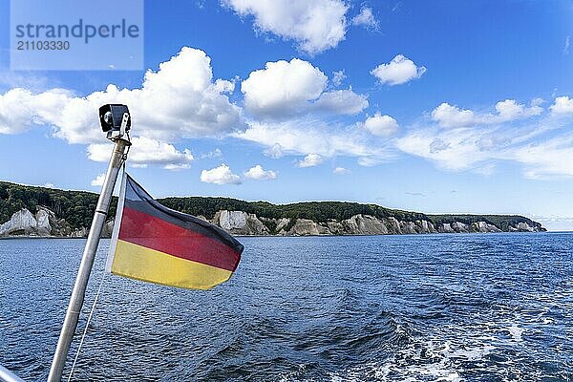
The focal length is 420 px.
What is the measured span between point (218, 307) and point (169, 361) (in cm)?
1038

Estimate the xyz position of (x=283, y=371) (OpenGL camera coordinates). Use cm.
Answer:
(-11, -605, -1407)

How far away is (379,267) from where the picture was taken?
49.5 meters

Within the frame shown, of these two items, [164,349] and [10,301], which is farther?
[10,301]

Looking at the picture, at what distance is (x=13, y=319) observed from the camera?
2362 cm

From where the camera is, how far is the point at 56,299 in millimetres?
29469

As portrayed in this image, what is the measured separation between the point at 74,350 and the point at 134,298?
464 inches

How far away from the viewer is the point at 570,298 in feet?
87.2

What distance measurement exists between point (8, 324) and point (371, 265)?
3945 cm

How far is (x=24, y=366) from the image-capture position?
50.9ft

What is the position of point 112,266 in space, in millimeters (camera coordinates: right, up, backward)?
(-1741, -758, -4184)

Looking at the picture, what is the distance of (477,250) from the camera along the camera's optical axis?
79.8 m

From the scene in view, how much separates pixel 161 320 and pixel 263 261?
39042 millimetres

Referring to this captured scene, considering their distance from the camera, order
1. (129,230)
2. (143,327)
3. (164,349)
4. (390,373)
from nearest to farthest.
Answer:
(129,230) → (390,373) → (164,349) → (143,327)

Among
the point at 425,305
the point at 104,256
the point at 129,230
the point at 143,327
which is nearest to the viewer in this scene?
the point at 129,230

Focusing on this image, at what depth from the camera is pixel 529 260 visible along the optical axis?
5709 cm

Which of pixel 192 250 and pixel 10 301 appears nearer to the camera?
pixel 192 250

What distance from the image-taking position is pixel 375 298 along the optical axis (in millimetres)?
28156

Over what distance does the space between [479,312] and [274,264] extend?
36016 mm

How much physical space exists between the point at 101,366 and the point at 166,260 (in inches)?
514

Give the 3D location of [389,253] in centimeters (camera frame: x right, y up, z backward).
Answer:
(1858, -1132, -7581)

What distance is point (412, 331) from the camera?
1862 centimetres
